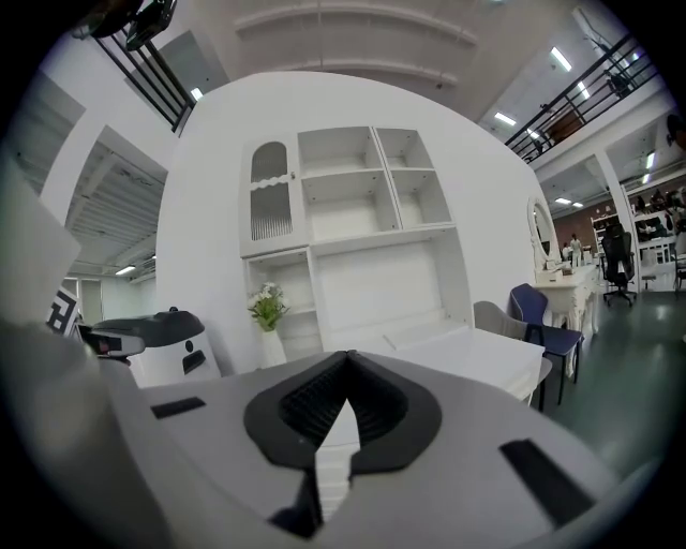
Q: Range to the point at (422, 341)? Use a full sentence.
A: In camera coordinates, the point at (422, 341) has a depth of 66.2 cm.
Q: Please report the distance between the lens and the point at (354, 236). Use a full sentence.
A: Relative to the camera, the point at (354, 236) sits at a depth of 65.9 cm.
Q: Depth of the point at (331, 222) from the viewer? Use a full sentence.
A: The point at (331, 222) has a depth from the camera of 89.9 cm.
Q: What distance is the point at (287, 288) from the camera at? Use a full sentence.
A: The point at (287, 288) lies at roughly 85.4 cm from the camera.
